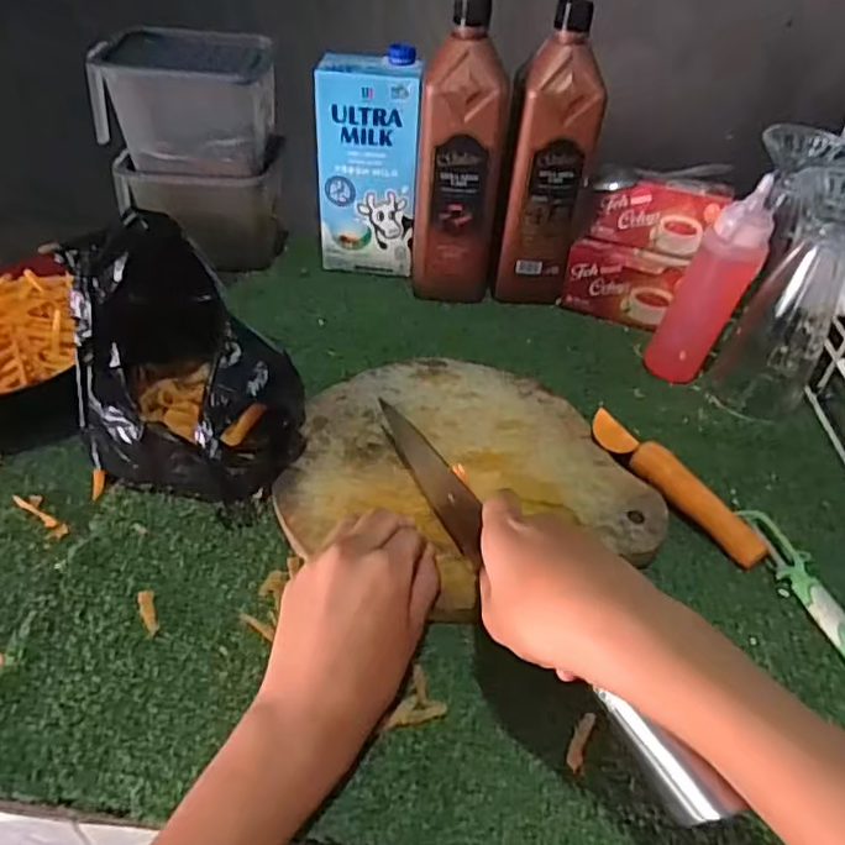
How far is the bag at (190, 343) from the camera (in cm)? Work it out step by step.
Opposite edges: (170, 217), (170, 493)
Real size ≈ 18.4 cm
Size in the image = 493 − 217 = 276 px
Focal length ≈ 700 px
Distance = focal length × real size ÷ size in the image = 700 × 18.4 ÷ 276 = 46.7 cm
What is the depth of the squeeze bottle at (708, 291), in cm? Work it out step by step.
Opposite edges: (772, 175), (664, 381)
Real size ≈ 19.3 cm
Size in the image = √((772 − 664)² + (381 − 175)²) = 233 px
Distance = focal length × real size ÷ size in the image = 700 × 19.3 ÷ 233 = 58.0 cm
